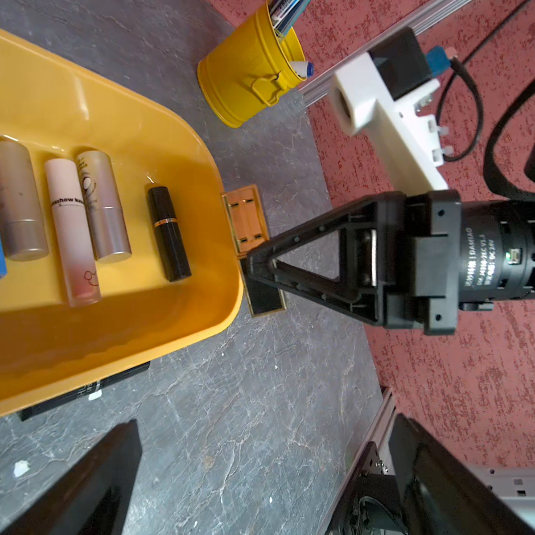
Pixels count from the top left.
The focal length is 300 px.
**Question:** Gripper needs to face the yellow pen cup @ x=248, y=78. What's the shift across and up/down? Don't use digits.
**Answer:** left two centimetres; up eleven centimetres

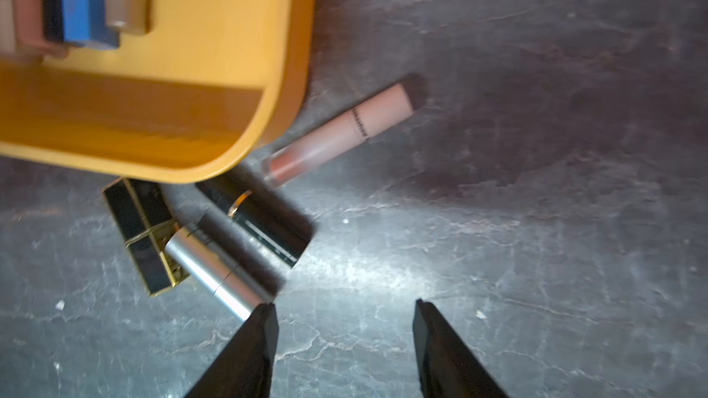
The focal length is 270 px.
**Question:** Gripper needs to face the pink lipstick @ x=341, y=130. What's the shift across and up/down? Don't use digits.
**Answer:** left zero centimetres; up four centimetres

